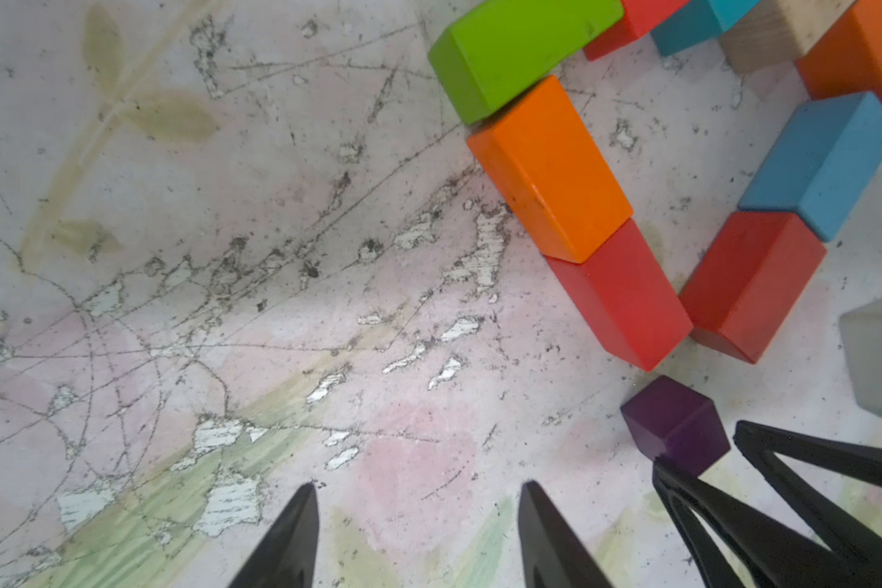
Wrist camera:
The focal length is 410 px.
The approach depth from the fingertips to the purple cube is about 7.7 cm.
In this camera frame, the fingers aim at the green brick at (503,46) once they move up.
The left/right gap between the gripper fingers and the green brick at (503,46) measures 2.8 cm right.
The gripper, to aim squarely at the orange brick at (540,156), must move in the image up.
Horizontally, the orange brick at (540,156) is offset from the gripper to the right.
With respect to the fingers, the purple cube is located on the right.
